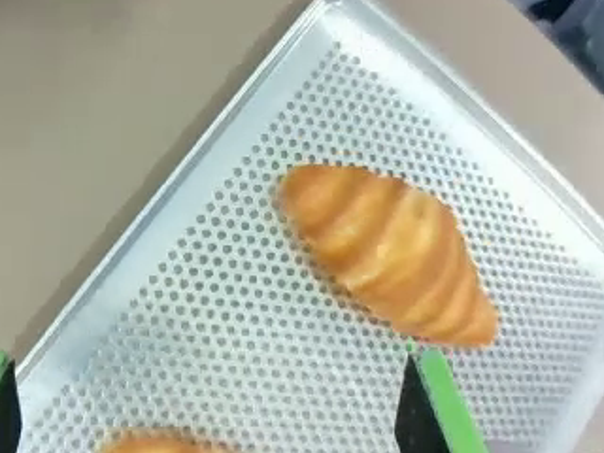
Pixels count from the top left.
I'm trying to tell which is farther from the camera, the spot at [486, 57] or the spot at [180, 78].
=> the spot at [486, 57]
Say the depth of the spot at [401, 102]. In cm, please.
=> 39.7 centimetres
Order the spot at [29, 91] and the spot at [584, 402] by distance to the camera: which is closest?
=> the spot at [29, 91]
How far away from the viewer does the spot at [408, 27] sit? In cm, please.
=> 40.3 centimetres
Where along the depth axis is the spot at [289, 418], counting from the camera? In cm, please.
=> 36.7 centimetres
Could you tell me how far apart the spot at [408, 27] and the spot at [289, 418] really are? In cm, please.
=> 23.9 centimetres
